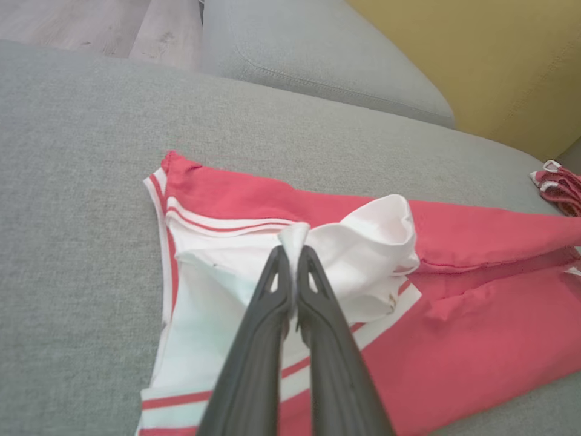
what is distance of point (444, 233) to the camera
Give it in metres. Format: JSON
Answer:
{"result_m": 0.235}
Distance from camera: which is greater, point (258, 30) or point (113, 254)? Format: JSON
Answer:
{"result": "point (258, 30)"}
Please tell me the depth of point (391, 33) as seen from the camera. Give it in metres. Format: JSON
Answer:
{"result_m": 1.052}
